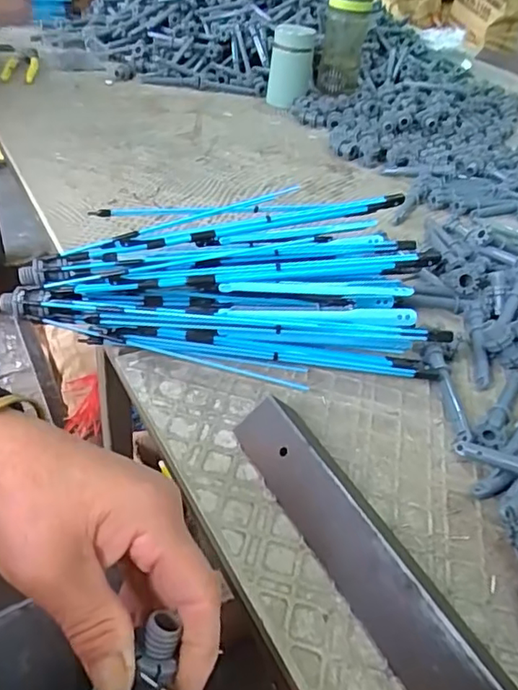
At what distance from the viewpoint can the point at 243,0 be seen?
3.259 feet

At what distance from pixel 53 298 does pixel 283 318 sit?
17.0 cm

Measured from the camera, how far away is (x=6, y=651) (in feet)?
1.39

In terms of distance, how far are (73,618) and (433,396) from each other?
0.986ft

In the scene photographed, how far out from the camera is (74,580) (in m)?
0.21

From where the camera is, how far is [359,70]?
3.100 feet

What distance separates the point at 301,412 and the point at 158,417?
98 millimetres

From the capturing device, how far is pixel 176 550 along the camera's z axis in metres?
0.22

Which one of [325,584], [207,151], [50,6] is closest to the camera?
[325,584]

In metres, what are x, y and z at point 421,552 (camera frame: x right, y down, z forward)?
(0.092, 0.117, 0.324)

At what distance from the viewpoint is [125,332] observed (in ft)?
1.34

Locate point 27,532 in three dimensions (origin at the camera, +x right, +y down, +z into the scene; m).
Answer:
(-0.085, 0.069, 0.207)

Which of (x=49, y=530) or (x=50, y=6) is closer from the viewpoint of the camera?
(x=49, y=530)

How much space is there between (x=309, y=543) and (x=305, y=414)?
0.316ft

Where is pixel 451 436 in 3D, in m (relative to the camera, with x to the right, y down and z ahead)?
(0.132, 0.063, 0.392)

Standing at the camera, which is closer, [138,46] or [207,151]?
[207,151]

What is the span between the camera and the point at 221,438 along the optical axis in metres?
0.37

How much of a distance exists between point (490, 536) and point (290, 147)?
0.59 meters

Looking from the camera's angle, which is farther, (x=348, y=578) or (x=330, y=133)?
(x=330, y=133)

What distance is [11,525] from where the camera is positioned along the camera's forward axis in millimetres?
209

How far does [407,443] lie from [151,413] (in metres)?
0.17

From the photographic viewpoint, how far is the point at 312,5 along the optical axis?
1.00 meters

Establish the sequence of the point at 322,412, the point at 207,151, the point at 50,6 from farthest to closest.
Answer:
the point at 50,6 → the point at 207,151 → the point at 322,412
